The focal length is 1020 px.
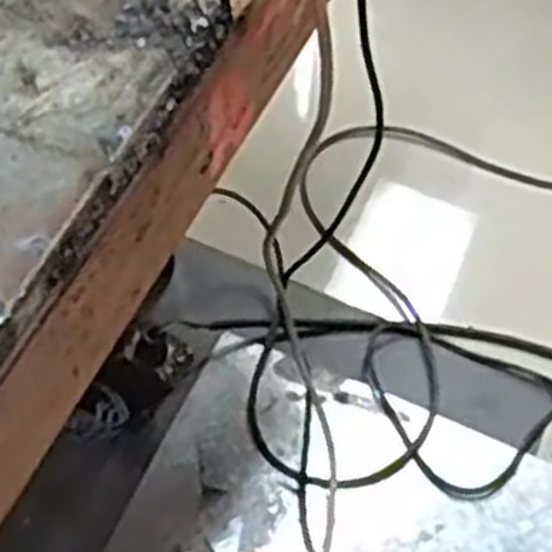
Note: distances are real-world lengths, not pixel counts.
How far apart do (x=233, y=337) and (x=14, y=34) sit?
741 mm

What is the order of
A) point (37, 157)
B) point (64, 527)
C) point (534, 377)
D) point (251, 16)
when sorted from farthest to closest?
point (534, 377) > point (64, 527) > point (251, 16) > point (37, 157)

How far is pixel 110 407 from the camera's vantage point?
109.6 cm

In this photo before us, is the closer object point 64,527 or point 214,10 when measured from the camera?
point 214,10

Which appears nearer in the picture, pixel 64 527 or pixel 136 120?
pixel 136 120

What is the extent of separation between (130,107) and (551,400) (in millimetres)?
804

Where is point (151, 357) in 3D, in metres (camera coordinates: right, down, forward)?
(-0.137, 0.089, 1.122)

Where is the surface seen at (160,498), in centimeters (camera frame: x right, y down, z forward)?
(-11.9, 22.6, 105.1)

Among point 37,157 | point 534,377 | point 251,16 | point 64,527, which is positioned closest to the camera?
point 37,157

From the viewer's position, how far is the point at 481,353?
45.94 inches

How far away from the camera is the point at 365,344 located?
1.151 m

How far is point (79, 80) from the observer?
454 millimetres

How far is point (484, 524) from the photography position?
3.473 feet

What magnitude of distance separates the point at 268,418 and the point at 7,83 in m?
0.703

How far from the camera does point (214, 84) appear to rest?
50.1 centimetres

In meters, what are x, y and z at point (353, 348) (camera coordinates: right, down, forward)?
(0.085, 0.080, 1.145)

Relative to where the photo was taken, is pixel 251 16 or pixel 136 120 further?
pixel 251 16

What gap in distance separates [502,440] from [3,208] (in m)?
0.812

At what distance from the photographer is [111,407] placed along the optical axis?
1098mm

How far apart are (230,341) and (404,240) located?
121.1 cm

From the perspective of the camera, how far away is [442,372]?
45.29 inches

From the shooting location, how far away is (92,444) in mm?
1069

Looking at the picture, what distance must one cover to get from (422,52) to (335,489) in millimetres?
982
